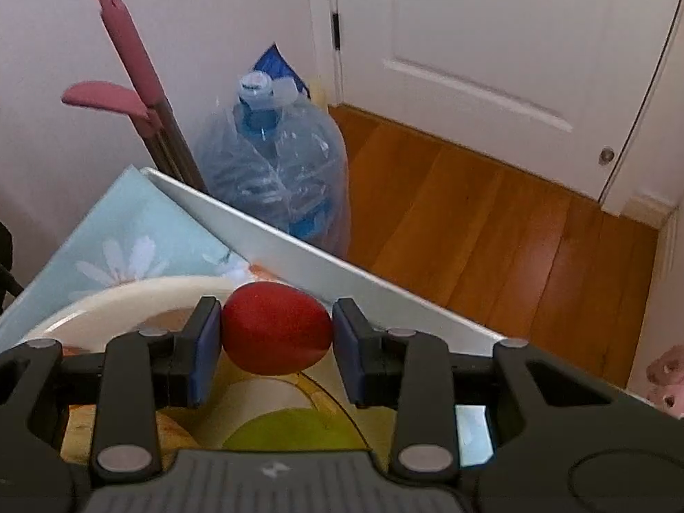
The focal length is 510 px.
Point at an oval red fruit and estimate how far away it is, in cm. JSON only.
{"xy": [275, 331], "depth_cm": 13.2}
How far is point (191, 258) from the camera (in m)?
0.241
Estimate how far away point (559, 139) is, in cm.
107.9
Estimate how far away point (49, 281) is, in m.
0.212
